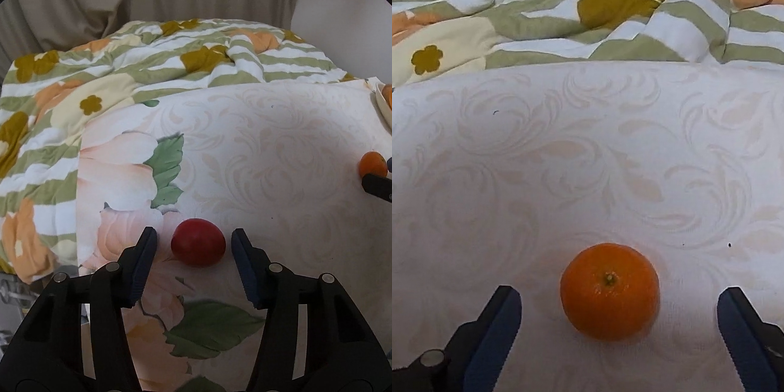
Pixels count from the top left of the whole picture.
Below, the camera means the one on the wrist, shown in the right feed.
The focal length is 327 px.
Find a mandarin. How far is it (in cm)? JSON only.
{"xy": [610, 291], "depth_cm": 10.7}
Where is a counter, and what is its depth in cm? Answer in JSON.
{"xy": [723, 175], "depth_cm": 15.9}
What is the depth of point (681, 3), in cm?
44.7
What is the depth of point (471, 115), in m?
0.192
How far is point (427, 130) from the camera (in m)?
0.190
